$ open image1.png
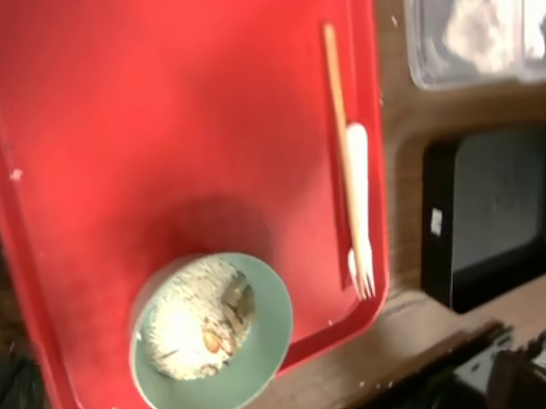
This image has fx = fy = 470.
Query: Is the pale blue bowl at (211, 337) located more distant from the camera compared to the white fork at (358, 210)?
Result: No
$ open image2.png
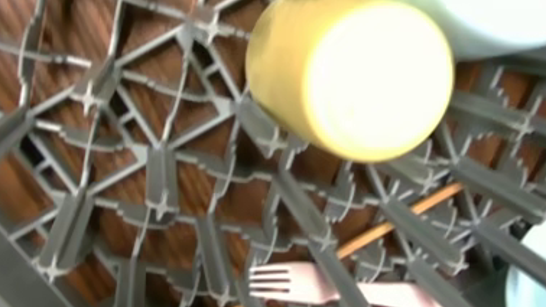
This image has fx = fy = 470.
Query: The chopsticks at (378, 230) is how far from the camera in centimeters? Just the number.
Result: 29.9
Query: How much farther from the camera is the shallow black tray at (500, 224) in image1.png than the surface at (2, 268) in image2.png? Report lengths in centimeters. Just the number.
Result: 31.0
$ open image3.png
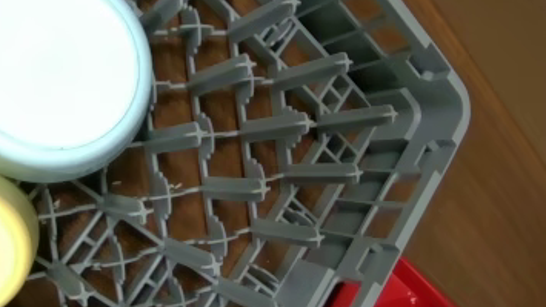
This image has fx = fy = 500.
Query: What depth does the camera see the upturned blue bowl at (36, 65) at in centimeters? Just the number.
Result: 22.9
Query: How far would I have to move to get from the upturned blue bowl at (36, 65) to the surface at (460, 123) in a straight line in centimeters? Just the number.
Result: 29.1
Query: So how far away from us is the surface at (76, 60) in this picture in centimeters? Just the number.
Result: 23.8
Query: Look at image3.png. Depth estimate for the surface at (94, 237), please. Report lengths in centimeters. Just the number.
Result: 31.7
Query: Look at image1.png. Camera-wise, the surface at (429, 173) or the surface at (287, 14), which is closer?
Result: surface at (287, 14)
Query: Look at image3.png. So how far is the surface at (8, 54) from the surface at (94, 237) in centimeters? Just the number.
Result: 13.7
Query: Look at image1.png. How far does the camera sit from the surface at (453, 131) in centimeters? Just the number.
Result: 47.3
